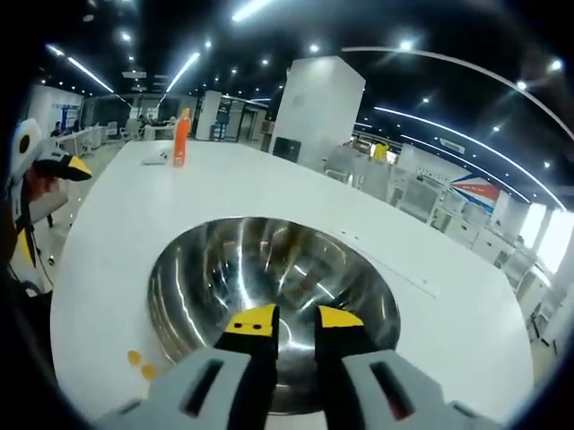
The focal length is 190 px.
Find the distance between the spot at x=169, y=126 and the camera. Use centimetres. Around 416.0 centimetres.
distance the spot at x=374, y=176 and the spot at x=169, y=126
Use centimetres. Around 549.4 centimetres.
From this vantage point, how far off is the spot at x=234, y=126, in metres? Around 6.219 metres.
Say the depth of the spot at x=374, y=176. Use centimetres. Around 200.2 centimetres.
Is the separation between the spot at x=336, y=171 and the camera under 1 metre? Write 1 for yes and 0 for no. 0
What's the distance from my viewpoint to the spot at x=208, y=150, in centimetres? Around 109.3 centimetres.
